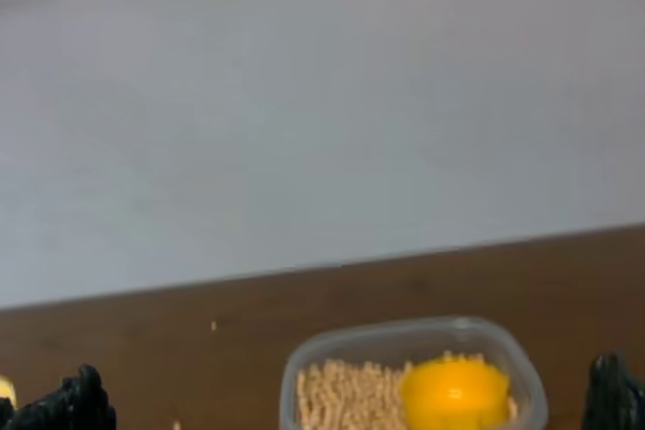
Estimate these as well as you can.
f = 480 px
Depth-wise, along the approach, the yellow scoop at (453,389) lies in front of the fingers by 0.170 metres.
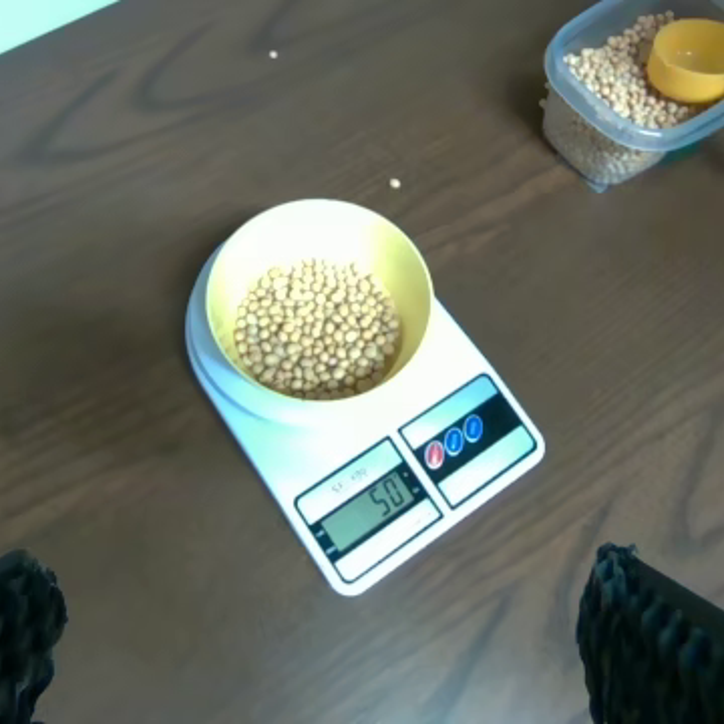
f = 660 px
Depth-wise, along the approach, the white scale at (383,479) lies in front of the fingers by 0.237 metres.
